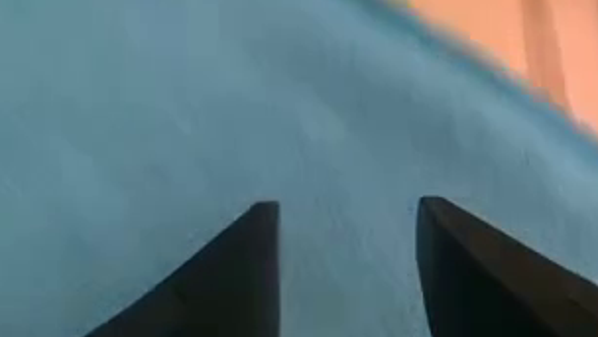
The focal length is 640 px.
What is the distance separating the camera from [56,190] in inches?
5.60

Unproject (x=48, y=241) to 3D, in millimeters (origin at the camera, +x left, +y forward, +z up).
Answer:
(55, 139, -16)

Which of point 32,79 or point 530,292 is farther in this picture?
point 32,79

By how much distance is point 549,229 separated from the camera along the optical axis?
0.18 m

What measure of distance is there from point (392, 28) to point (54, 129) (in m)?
0.10

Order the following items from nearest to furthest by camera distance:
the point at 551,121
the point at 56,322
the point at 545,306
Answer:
the point at 545,306, the point at 56,322, the point at 551,121

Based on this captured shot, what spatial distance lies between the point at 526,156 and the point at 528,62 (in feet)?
0.10

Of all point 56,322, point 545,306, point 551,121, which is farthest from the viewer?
point 551,121

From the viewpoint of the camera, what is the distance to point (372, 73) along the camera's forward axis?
17.3cm

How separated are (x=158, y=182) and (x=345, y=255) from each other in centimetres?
4.9

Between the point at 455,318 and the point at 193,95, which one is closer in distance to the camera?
the point at 455,318

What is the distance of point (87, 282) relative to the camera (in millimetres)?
140

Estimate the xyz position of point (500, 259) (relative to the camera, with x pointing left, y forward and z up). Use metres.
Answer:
(-0.025, 0.081, -0.011)

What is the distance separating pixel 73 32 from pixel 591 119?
5.91 inches

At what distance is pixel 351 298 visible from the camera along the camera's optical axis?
157mm

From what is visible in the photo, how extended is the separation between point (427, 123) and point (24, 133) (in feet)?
0.34

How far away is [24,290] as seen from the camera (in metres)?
0.14

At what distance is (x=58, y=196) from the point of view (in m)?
0.14

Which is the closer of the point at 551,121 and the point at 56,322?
the point at 56,322

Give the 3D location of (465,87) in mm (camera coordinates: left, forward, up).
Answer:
(-47, 182, 23)

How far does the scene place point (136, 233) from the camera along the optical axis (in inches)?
5.72

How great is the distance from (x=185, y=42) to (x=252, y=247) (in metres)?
0.09

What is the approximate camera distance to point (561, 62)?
19.5 centimetres
